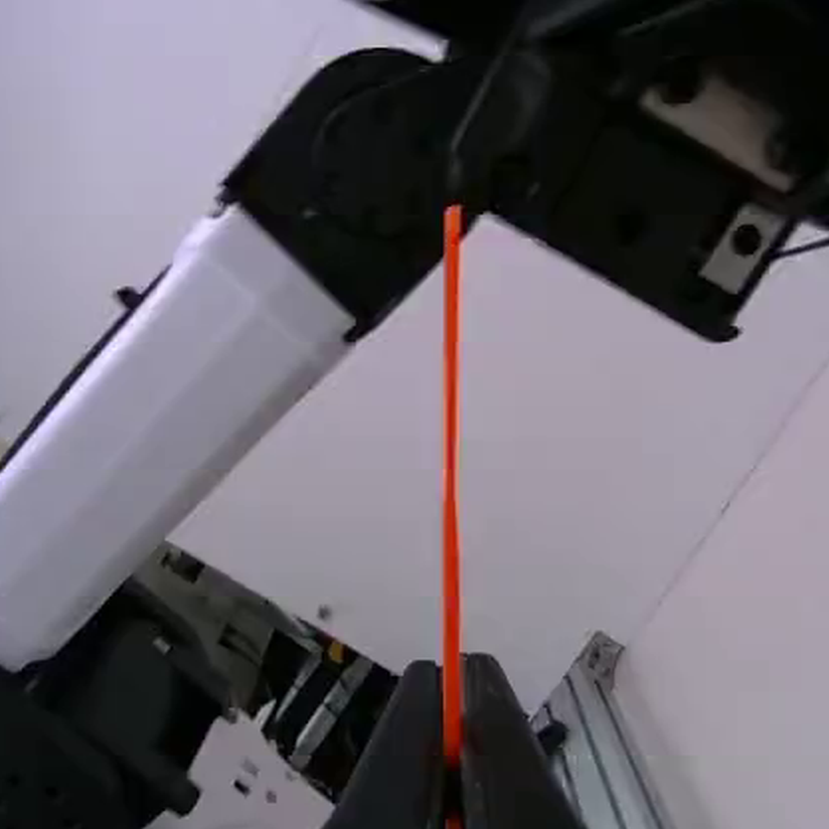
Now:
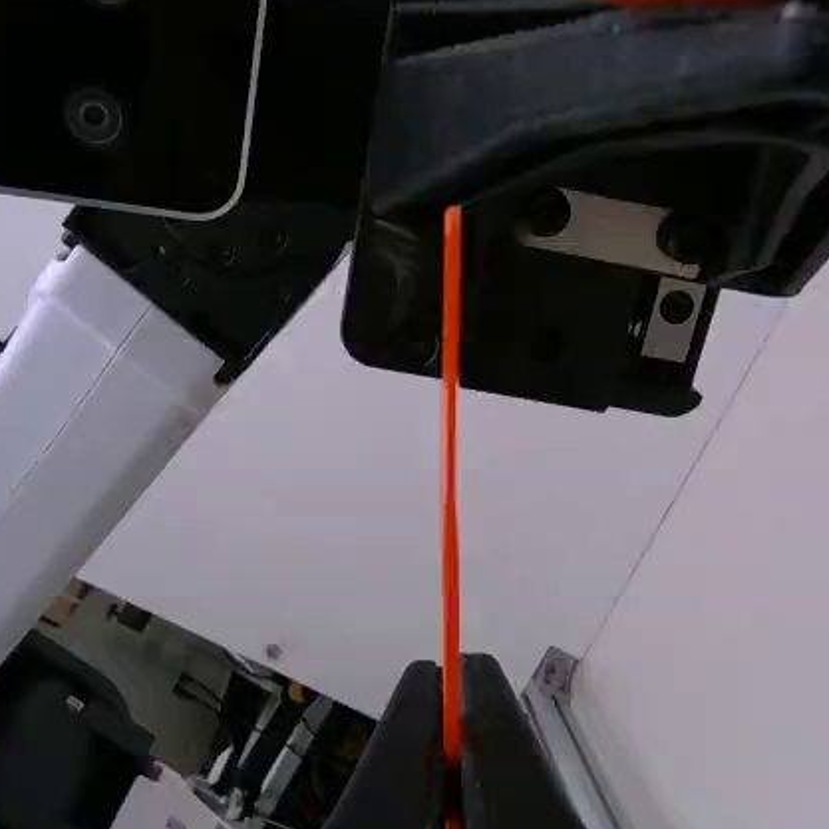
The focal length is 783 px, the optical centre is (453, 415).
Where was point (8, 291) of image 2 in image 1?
[95, 244]
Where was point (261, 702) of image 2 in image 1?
[301, 660]
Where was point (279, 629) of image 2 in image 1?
[334, 590]
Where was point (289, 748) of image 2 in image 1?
[325, 706]
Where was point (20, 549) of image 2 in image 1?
[130, 495]
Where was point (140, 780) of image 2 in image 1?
[218, 720]
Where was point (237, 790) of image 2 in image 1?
[274, 742]
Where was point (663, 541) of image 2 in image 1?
[718, 536]
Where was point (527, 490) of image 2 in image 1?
[585, 474]
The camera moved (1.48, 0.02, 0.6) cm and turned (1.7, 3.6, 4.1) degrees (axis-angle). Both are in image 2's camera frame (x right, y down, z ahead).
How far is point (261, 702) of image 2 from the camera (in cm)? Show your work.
Same point in image 1: (301, 660)
Lens distortion: small
Corrected for the turn = (301, 660) rotated by (-1.7, -3.6, -4.1) degrees = (267, 702)
Parallax in x = 267 - 261 = 6 px, too small to triangulate
Depth by eye ≈ 176.6 cm
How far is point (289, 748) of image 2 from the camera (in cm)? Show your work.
Same point in image 1: (325, 706)
Lens distortion: small
Corrected for the turn = (325, 706) rotated by (-1.7, -3.6, -4.1) degrees = (295, 747)
Parallax in x = 295 - 289 = 6 px, too small to triangulate
Depth by eye ≈ 168.0 cm
